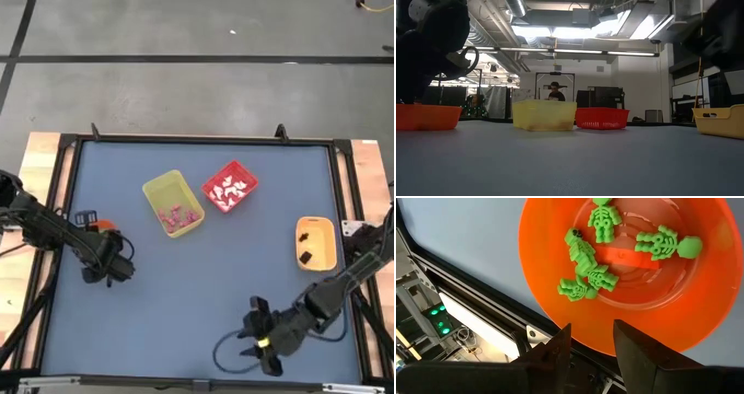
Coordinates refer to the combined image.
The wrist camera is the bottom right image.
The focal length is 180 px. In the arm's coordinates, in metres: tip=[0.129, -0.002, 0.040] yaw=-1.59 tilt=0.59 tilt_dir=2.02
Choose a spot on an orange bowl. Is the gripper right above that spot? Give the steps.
Orange bowl: pixel (700, 307)
Spot straight below the gripper: (614, 292)
Gap right in the image ≈ 0.055 m
Gap up in the image ≈ 0.019 m (measured in the arm's xy plane; from this camera angle, the point appears below the landing spot)
Image right, in the arm's axes = (cos(yaw), sin(yaw)) = (cos(-1.59), sin(-1.59)) = (-0.019, -1.000)
Image up, in the arm's axes = (-sin(yaw), cos(yaw)) = (1.000, -0.019)
Move = gap right × image right + gap up × image up = 0.055 × (-0.019, -1.000) + 0.019 × (1.000, -0.019) = (0.018, -0.055) m
Goal = tip + move = (0.129, -0.002) + (0.018, -0.055) = (0.147, -0.057) m
Distance to move = √(0.018² + (-0.055)²) = 0.058 m
Lined up (within 0.02 m)? 0.058 ≥ 0.02, so no
